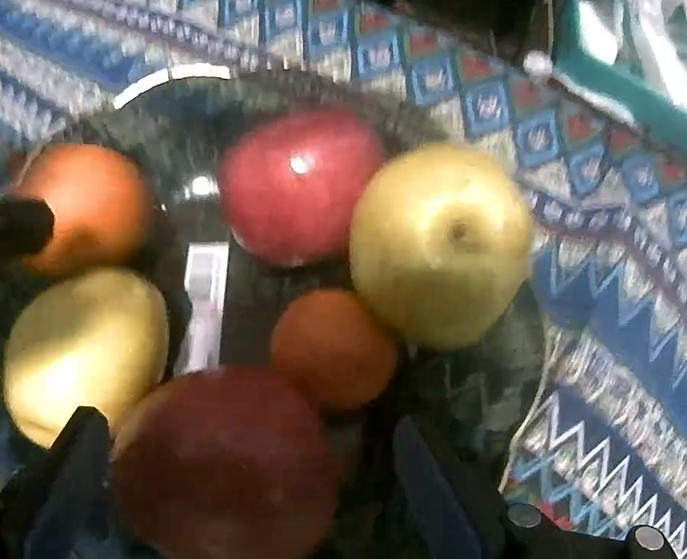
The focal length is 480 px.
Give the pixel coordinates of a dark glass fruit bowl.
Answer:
(468, 414)

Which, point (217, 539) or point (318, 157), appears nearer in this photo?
point (217, 539)

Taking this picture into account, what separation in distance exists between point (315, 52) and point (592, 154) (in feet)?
0.589

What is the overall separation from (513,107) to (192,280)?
0.207 metres

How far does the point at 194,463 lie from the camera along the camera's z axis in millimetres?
121

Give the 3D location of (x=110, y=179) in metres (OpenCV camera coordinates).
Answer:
(-0.092, -0.041, 0.172)

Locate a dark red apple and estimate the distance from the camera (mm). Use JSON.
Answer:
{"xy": [221, 475], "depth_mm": 120}

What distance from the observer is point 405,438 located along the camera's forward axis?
0.107m

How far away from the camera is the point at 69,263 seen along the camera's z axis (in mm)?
166

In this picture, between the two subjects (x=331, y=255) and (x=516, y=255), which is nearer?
(x=516, y=255)

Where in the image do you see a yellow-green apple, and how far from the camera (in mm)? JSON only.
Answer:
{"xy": [438, 243], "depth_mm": 131}

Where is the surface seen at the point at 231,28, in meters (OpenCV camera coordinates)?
(-0.068, -0.170, 0.284)

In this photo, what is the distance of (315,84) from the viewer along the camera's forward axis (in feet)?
0.730

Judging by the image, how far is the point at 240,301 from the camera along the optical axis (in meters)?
0.216

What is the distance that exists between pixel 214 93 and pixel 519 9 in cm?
50.7

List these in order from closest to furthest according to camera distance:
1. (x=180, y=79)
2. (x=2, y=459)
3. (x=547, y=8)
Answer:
(x=2, y=459) → (x=180, y=79) → (x=547, y=8)

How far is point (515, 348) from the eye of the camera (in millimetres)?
164

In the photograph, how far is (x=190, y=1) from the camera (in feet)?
0.958

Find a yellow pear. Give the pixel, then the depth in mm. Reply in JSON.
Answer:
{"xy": [85, 353], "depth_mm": 147}

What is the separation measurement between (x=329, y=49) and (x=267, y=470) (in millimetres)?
249

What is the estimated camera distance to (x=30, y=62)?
27.8 centimetres
